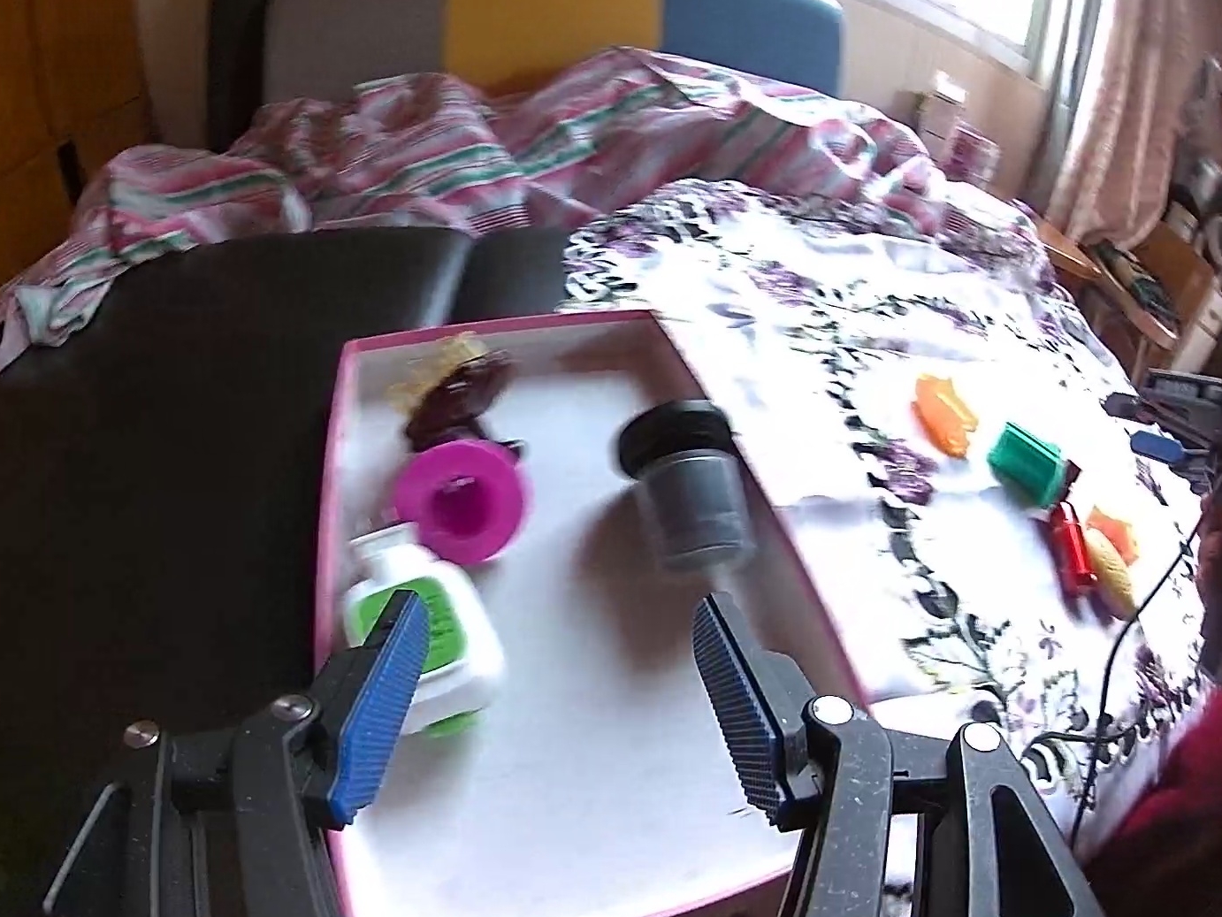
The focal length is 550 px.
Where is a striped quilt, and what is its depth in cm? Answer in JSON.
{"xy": [385, 167], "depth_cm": 58.2}
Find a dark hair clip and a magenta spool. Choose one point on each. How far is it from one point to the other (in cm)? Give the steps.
Dark hair clip: at (456, 397), depth: about 23.2 cm
Magenta spool: at (465, 503), depth: about 22.5 cm
Difference in the image plane: about 4.6 cm
Depth difference = 23.2 - 22.5 = 0.7 cm
Straight-line distance = sqrt(difference in the image plane^2 + depth difference^2) = sqrt(4.6^2 + 0.7^2) = 4.7 cm
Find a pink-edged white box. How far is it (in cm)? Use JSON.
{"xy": [564, 768], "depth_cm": 17.4}
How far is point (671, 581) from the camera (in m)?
0.229
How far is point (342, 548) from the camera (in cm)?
22.0
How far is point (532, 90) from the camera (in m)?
0.783
